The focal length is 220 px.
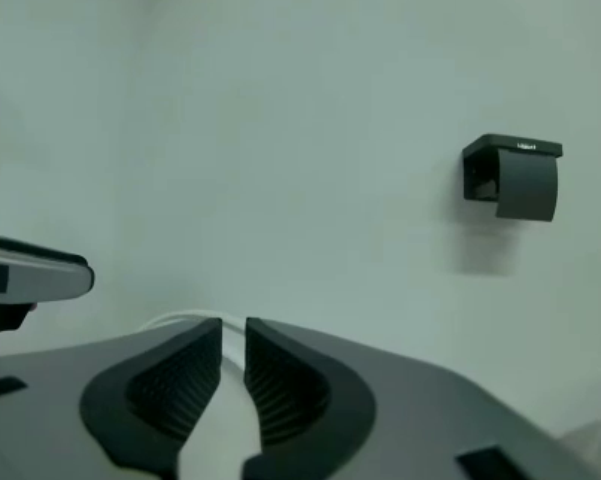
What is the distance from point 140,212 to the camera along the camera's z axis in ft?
2.031

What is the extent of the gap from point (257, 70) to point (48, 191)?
72.1 centimetres

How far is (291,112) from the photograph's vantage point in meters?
0.480

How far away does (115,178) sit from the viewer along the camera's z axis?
2.046 ft

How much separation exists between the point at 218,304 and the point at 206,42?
0.808m

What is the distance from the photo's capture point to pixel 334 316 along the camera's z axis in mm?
505

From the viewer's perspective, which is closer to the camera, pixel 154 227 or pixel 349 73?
pixel 349 73

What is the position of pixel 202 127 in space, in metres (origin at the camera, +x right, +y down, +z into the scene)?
(-0.265, -0.316, 0.534)

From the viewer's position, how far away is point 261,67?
0.479m

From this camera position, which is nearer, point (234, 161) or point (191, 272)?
point (234, 161)

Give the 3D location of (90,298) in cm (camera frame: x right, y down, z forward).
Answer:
(-72.8, 24.4, 57.7)

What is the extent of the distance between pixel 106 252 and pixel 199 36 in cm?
84.9

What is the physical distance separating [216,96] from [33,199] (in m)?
0.635

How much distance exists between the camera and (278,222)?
20.32 inches

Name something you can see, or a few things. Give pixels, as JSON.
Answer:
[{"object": "seat", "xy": [215, 467]}, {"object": "black holder", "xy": [515, 178]}]

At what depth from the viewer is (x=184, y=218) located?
0.578 meters

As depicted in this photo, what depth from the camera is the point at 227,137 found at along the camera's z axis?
52.2 cm
